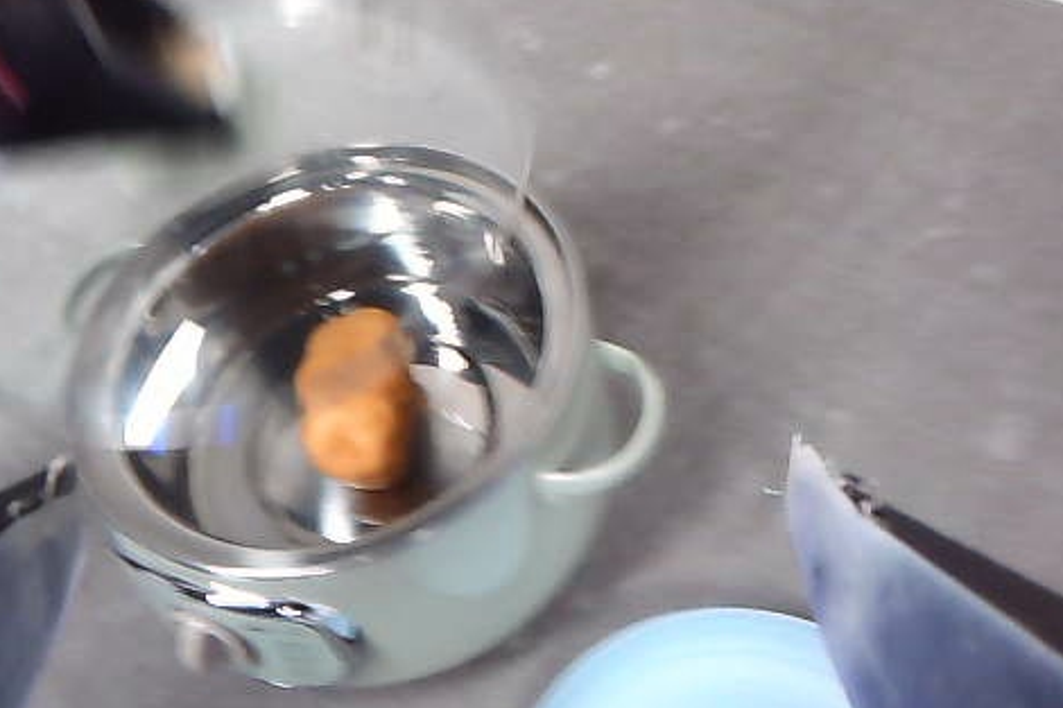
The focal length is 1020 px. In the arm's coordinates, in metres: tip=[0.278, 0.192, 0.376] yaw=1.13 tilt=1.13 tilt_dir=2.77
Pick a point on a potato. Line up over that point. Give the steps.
Potato: at (360, 394)
Going straight down, the gripper lands: below the picture
Offset right in the picture ≈ -0.075 m
Offset up in the picture ≈ 0.215 m
Picture right, in the arm's axes = (cos(yaw), sin(yaw)) = (cos(1.13), sin(1.13)) = (0.427, 0.904)
Picture up, in the arm's axes = (-sin(yaw), cos(yaw)) = (-0.904, 0.427)
Move = offset right * picture right + offset up * picture up = -0.075 * (0.427, 0.904) + 0.215 * (-0.904, 0.427) = (-0.226, 0.024) m
Goal = tip + move = (0.278, 0.192) + (-0.226, 0.024) = (0.052, 0.216) m
Length of the move = sqrt((-0.226)^2 + 0.024^2) = 0.227 m
Lined up already (within 0.02 m)? 0.227 >= 0.02, so no
